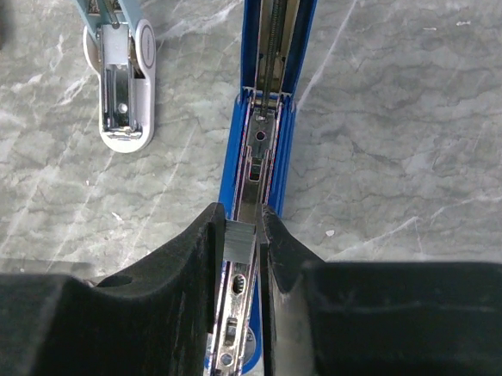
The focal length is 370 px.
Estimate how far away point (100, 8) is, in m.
0.17
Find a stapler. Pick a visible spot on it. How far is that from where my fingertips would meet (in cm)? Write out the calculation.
Where the fingertips would meet: pixel (240, 214), depth ~ 14.9 cm
Stapler: pixel (120, 46), depth ~ 17.9 cm
Ahead = object depth - fingertip depth = 17.9 - 14.9 = 3.0 cm
Right of the fingertips ~ -5.9 cm
Down from the fingertips ~ -7.7 cm
Straight-line distance = sqrt(ahead**2 + right**2 + down**2) = sqrt(3.0**2 + (-5.9)**2 + (-7.7)**2) = 10.2 cm
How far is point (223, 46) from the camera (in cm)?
19.7
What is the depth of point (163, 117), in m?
0.20
